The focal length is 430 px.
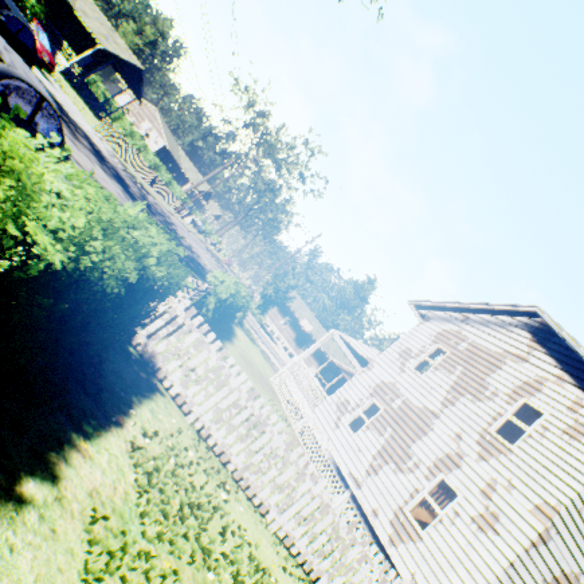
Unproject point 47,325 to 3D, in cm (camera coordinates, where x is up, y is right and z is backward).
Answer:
(-27, -204, -394)

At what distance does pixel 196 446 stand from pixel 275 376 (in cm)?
1645

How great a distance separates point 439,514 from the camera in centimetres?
1216

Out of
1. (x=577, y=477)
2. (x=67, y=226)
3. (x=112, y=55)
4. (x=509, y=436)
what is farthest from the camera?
(x=112, y=55)

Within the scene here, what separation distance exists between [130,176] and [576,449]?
31.6 metres

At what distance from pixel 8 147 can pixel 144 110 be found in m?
73.7

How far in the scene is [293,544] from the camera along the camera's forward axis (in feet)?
28.6

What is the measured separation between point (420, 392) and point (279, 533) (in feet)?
31.2

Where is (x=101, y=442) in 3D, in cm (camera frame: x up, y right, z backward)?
(-169, -213, -534)

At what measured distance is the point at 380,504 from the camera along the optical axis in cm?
1362

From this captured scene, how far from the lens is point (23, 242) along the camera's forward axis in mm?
2952

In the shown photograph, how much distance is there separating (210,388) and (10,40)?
15.5 meters

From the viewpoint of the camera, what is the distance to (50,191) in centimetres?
335

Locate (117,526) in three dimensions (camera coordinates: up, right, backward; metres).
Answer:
(-2.26, -1.66, -4.58)

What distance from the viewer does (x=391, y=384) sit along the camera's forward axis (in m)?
17.7

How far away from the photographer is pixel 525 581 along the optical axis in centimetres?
1043

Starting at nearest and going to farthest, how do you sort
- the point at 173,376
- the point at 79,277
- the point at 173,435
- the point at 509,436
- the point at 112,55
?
the point at 79,277, the point at 173,435, the point at 173,376, the point at 509,436, the point at 112,55

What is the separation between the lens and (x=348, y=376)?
5806 centimetres

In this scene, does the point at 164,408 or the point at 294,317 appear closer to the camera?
the point at 164,408

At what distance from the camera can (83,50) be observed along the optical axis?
45.8 m

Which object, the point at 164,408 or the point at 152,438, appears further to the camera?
the point at 164,408

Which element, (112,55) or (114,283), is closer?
(114,283)

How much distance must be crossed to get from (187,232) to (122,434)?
4391 centimetres
